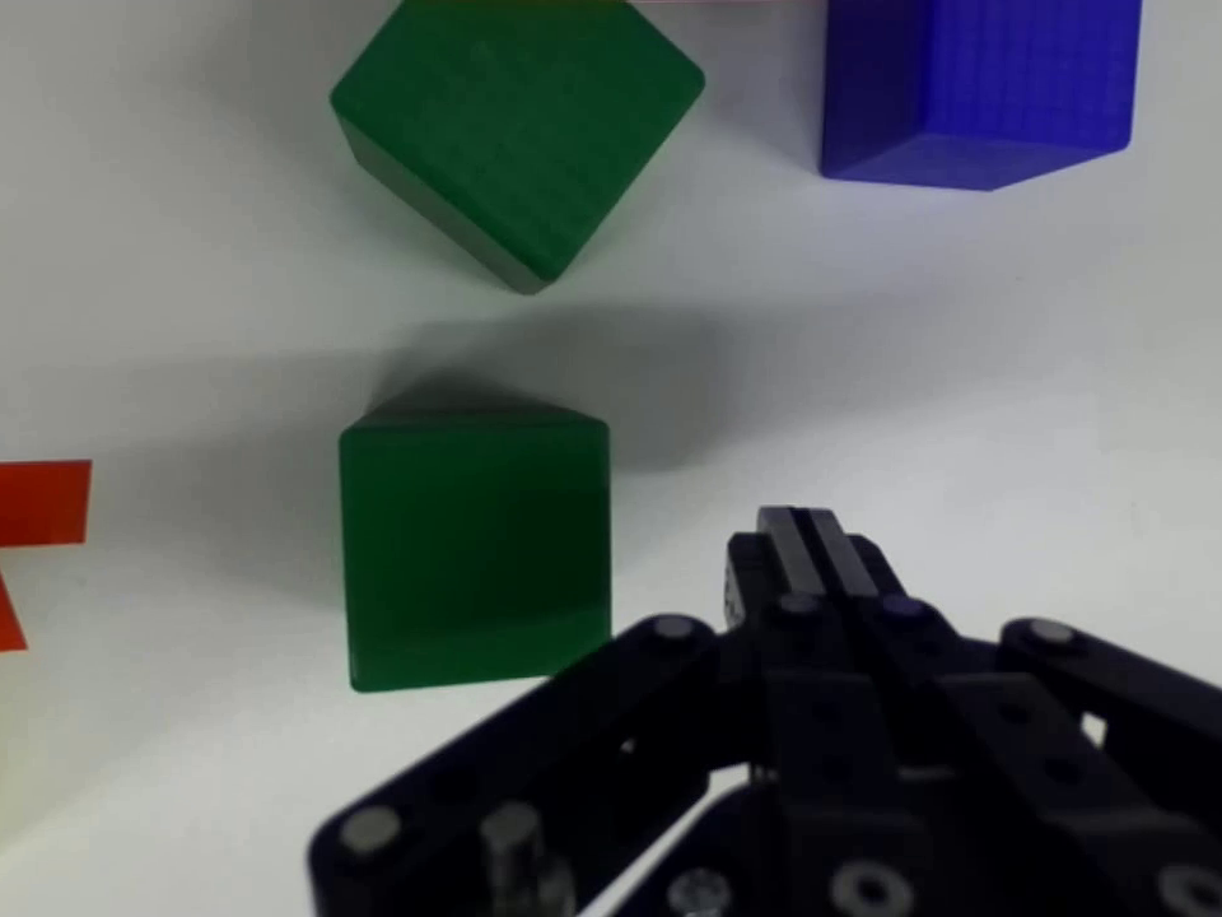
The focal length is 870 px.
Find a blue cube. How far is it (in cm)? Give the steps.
Location: (980, 87)
Edge pixels: (825, 94), (1133, 94)
Apparent span = 1133 - 825 = 308 px
Physical span: about 6.6 cm
Depth = focal length * physical span / apparent span = 870 * 6.6 / 308 = 18.6 cm
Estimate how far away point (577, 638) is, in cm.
16.7
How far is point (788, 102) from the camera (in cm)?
21.7
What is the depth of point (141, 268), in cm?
19.0
